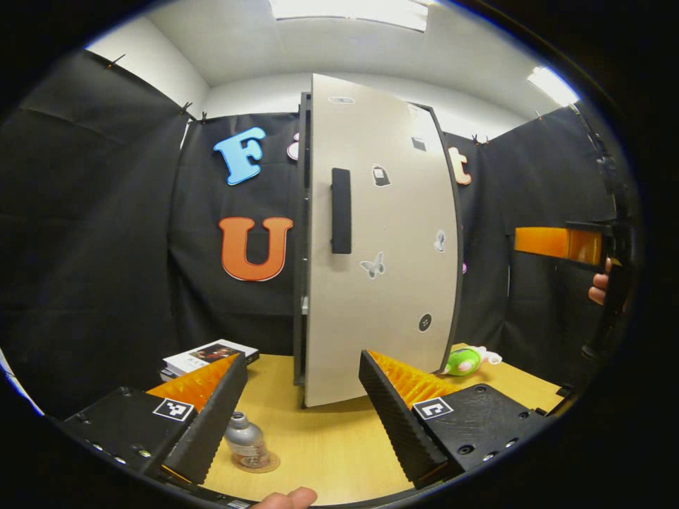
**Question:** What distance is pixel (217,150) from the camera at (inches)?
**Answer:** 35

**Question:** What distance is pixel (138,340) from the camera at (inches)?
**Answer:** 22

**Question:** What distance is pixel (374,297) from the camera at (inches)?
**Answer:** 15

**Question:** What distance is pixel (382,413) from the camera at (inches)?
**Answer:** 4

